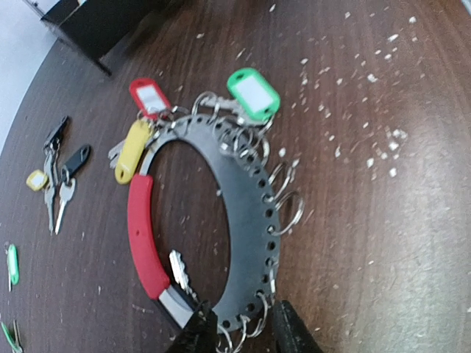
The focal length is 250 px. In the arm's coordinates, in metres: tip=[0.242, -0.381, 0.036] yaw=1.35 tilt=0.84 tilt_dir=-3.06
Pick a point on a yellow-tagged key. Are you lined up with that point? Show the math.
Yellow-tagged key: at (141, 130)
Where the gripper would land if lowered vertically: (259, 304)
Error right in the picture ~ -0.080 m
Error up in the picture ~ 0.109 m
Picture right, in the arm's axes = (cos(yaw), sin(yaw)) = (cos(1.35), sin(1.35)) = (0.219, 0.976)
Picture up, in the arm's axes = (-sin(yaw), cos(yaw)) = (-0.976, 0.219)
Move = error right * picture right + error up * picture up = -0.080 * (0.219, 0.976) + 0.109 * (-0.976, 0.219) = (-0.124, -0.054) m
Goal = tip + move = (0.242, -0.381) + (-0.124, -0.054) = (0.118, -0.435) m
Distance to move = sqrt((-0.124)**2 + (-0.054)**2) = 0.135 m
Lined up (within 0.02 m)? 0.135 >= 0.02, so no
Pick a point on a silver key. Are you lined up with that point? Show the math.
Silver key: at (66, 193)
Where the gripper would land if lowered vertically: (259, 304)
Error right in the picture ~ -0.180 m
Error up in the picture ~ 0.075 m
Picture right, in the arm's axes = (cos(yaw), sin(yaw)) = (cos(1.35), sin(1.35)) = (0.219, 0.976)
Picture up, in the arm's axes = (-sin(yaw), cos(yaw)) = (-0.976, 0.219)
Move = error right * picture right + error up * picture up = -0.180 * (0.219, 0.976) + 0.075 * (-0.976, 0.219) = (-0.113, -0.159) m
Goal = tip + move = (0.242, -0.381) + (-0.113, -0.159) = (0.129, -0.540) m
Distance to move = sqrt((-0.113)**2 + (-0.159)**2) = 0.195 m
Lined up (within 0.02 m)? 0.195 >= 0.02, so no
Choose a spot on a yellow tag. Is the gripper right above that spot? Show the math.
Yellow tag: at (38, 179)
Where the gripper would land if lowered vertically: (259, 304)
Error right in the picture ~ -0.246 m
Error up in the picture ~ 0.095 m
Picture right, in the arm's axes = (cos(yaw), sin(yaw)) = (cos(1.35), sin(1.35)) = (0.219, 0.976)
Picture up, in the arm's axes = (-sin(yaw), cos(yaw)) = (-0.976, 0.219)
Move = error right * picture right + error up * picture up = -0.246 * (0.219, 0.976) + 0.095 * (-0.976, 0.219) = (-0.147, -0.219) m
Goal = tip + move = (0.242, -0.381) + (-0.147, -0.219) = (0.095, -0.600) m
Distance to move = sqrt((-0.147)**2 + (-0.219)**2) = 0.264 m
Lined up (within 0.02 m)? 0.264 >= 0.02, so no
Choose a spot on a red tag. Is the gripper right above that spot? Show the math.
Red tag: at (148, 95)
Where the gripper would land if lowered vertically: (259, 304)
Error right in the picture ~ -0.080 m
Error up in the picture ~ 0.140 m
Picture right, in the arm's axes = (cos(yaw), sin(yaw)) = (cos(1.35), sin(1.35)) = (0.219, 0.976)
Picture up, in the arm's axes = (-sin(yaw), cos(yaw)) = (-0.976, 0.219)
Move = error right * picture right + error up * picture up = -0.080 * (0.219, 0.976) + 0.140 * (-0.976, 0.219) = (-0.154, -0.047) m
Goal = tip + move = (0.242, -0.381) + (-0.154, -0.047) = (0.088, -0.428) m
Distance to move = sqrt((-0.154)**2 + (-0.047)**2) = 0.161 m
Lined up (within 0.02 m)? 0.161 >= 0.02, so no
